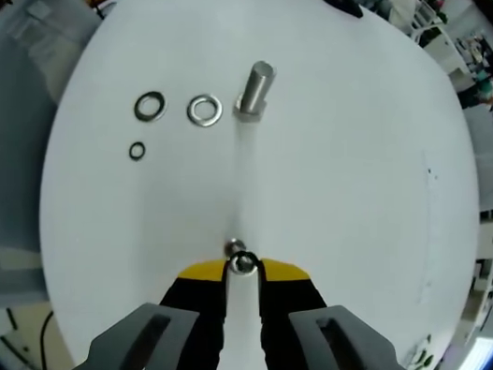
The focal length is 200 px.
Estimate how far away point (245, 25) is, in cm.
22.4
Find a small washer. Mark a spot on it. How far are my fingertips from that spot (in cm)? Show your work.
Where the fingertips would meet: pixel (243, 264), depth ≈ 12.5 cm
Small washer: pixel (204, 98), depth ≈ 19.2 cm
Ahead = object depth − fingertip depth = 19.2 − 12.5 = 6.7 cm
Right of the fingertips ≈ -3.8 cm
Down from the fingertips ≈ -13.8 cm
Total distance = √(ahead² + right² + down²) = √(6.7² + (-3.8)² + (-13.8)²) = 15.8 cm
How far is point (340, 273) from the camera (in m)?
0.179
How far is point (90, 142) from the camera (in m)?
0.167
